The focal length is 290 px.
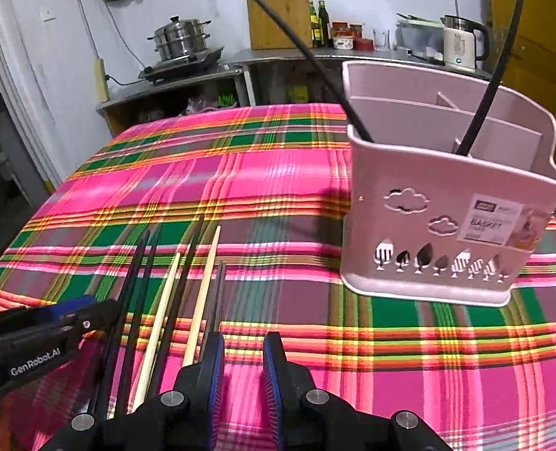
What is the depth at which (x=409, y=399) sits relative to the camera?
13.8 centimetres

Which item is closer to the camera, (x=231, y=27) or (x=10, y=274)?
(x=10, y=274)

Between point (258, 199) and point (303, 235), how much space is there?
7.2 centimetres

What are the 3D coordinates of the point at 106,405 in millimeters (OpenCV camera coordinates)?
(-113, 119, 144)

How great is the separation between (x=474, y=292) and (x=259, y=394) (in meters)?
0.169

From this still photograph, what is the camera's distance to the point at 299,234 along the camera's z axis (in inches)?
9.91

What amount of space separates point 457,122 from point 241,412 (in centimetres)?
22.1

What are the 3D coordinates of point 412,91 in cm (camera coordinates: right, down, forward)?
(10.4, -10.5, 19.1)

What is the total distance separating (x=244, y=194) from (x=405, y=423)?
27.0 centimetres

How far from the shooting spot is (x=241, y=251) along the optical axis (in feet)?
0.803

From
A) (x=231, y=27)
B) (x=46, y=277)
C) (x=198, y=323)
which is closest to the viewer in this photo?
(x=198, y=323)

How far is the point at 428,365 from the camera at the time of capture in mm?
152

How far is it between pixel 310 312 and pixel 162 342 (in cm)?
10.6

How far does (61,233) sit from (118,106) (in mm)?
1272

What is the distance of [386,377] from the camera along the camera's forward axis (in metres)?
0.150

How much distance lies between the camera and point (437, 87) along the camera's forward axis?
18.3 cm

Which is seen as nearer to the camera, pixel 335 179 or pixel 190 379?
pixel 190 379

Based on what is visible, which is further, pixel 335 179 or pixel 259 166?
pixel 259 166

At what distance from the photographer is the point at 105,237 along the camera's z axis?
28.6 centimetres

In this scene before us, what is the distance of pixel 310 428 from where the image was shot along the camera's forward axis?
0.066 m

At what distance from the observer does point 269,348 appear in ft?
0.342

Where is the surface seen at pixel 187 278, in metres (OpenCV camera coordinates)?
(-0.073, 0.042, 0.227)

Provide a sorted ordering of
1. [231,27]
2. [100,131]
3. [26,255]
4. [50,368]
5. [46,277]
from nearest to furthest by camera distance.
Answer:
[50,368] < [46,277] < [26,255] < [100,131] < [231,27]
